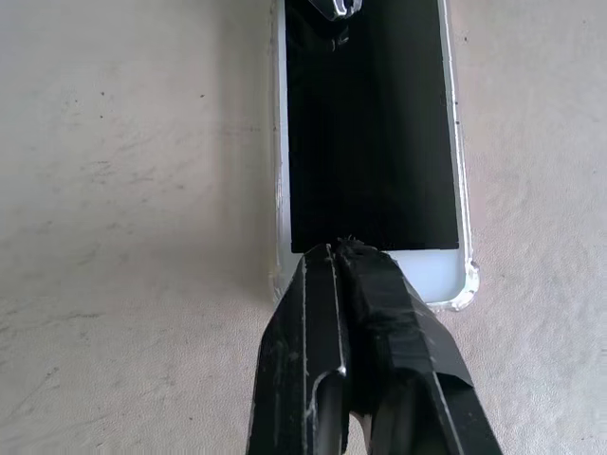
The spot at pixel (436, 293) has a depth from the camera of 0.11 m.
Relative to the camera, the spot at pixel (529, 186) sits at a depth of 0.13 m.
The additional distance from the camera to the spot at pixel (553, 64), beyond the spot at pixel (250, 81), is 0.02 m.
